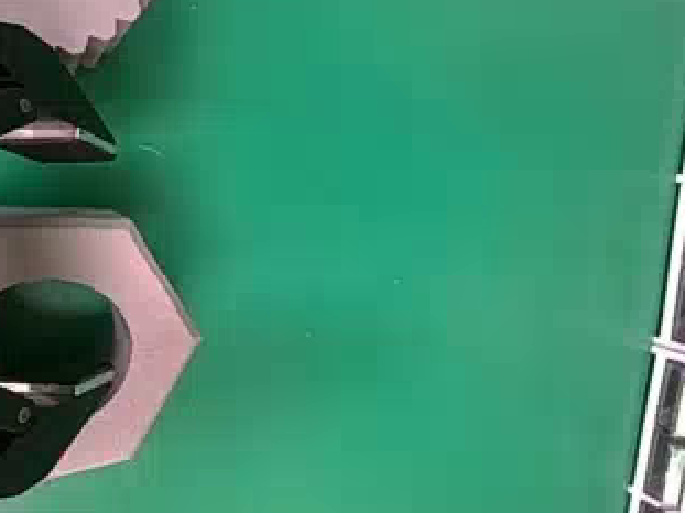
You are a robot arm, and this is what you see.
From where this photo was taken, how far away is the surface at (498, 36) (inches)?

12.7 inches

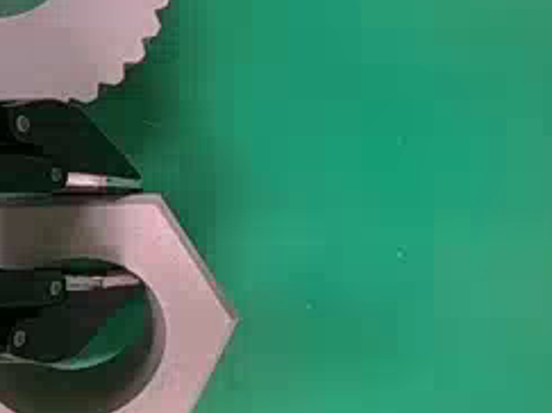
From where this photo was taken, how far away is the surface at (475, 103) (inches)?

12.4 inches

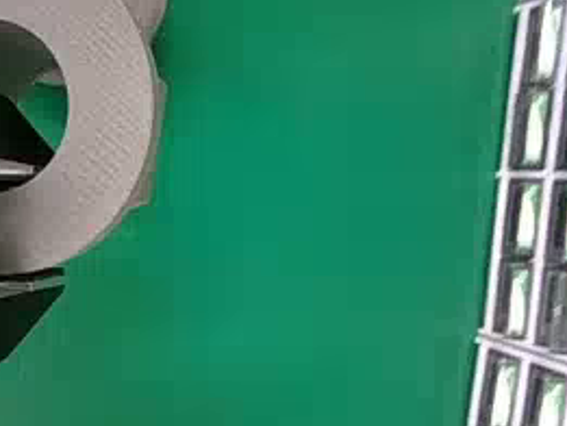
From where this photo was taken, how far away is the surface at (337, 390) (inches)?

16.2 inches

